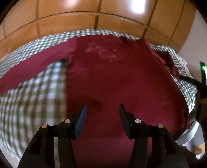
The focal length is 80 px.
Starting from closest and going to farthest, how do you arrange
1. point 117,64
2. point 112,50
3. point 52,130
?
point 52,130, point 117,64, point 112,50

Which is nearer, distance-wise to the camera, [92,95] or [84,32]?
[92,95]

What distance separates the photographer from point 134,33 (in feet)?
1.643

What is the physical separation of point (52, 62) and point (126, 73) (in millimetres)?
227

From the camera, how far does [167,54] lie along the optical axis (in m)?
0.361

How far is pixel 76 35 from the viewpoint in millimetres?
347

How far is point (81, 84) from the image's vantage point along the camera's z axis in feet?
0.568

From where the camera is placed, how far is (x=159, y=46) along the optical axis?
56.4 cm

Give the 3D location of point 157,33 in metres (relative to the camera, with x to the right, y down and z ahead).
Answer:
(0.490, -0.458, 0.497)

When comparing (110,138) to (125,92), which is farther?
(125,92)

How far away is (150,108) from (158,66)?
20.4 cm

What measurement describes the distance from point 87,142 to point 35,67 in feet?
0.785

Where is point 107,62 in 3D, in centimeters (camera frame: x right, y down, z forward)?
(1.2, -6.0, 22.5)

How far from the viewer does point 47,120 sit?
11.6cm

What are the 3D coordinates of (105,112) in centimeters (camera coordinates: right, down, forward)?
(0.3, 5.3, 14.2)

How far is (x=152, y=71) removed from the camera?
243mm

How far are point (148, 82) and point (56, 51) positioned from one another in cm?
30.8

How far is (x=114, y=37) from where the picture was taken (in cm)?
35.2

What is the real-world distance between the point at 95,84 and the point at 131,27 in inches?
21.49

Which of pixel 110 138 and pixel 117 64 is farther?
pixel 117 64

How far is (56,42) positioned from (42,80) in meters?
0.231

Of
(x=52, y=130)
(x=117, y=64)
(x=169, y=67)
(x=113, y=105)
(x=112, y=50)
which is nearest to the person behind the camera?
(x=52, y=130)

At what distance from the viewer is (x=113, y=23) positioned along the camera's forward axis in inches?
16.57
